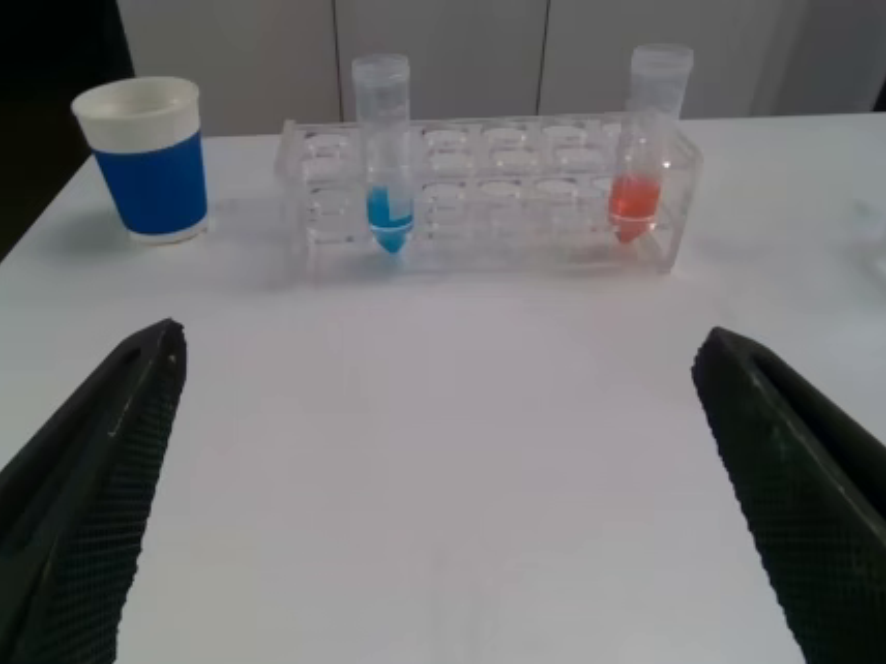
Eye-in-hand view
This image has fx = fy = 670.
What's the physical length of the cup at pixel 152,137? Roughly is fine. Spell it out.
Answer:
four inches
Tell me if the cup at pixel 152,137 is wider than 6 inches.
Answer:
nope
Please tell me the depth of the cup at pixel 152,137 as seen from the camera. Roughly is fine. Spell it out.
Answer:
sixteen inches
